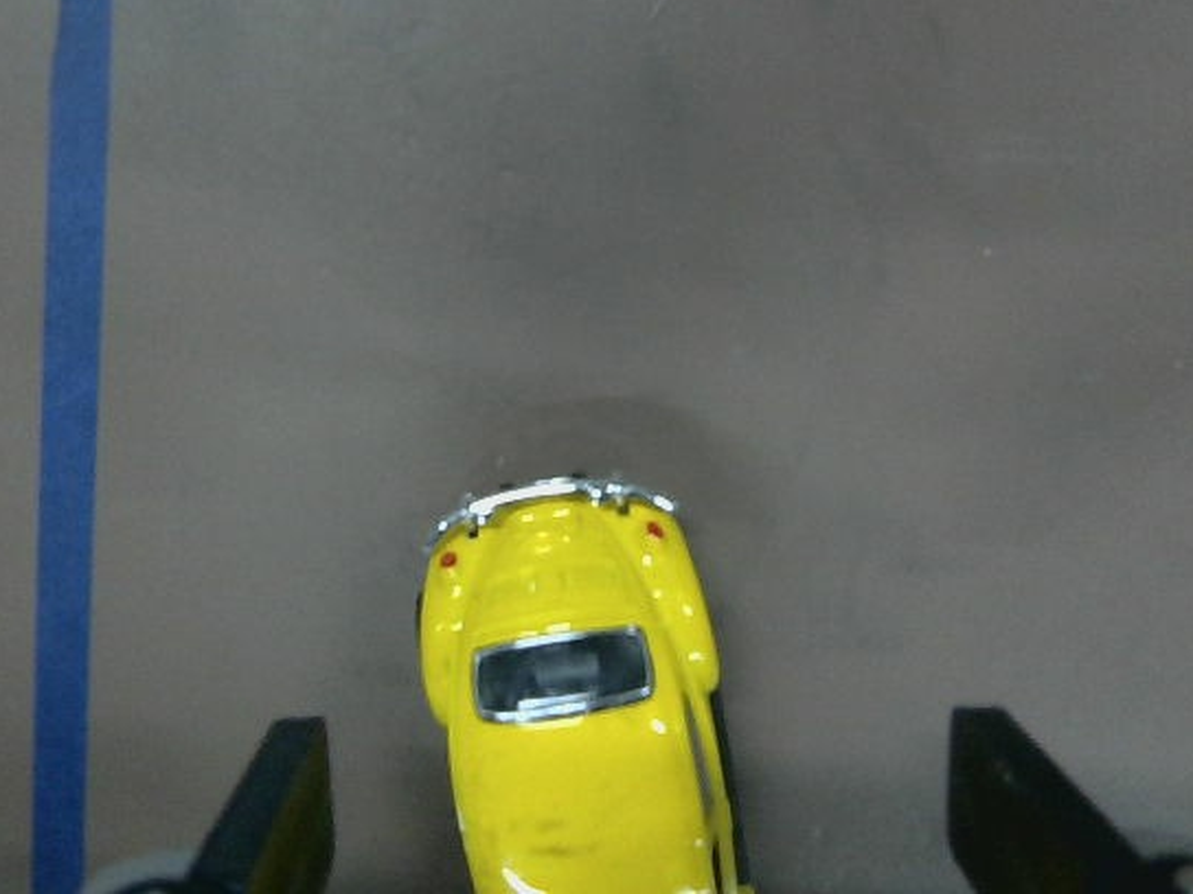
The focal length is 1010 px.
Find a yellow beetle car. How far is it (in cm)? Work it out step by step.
Pixel: (569, 654)
Edge pixels: (435, 716), (717, 676)
Span in pixels = √((717 − 435)² + (716 − 676)²) = 285 px
Actual span ≈ 4.4 cm
Distance = focal length × actual span ÷ span in pixels = 1010 × 4.4 ÷ 285 = 15.6 cm
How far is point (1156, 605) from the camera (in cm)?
17.4
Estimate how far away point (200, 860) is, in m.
0.111
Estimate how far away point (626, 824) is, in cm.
14.2
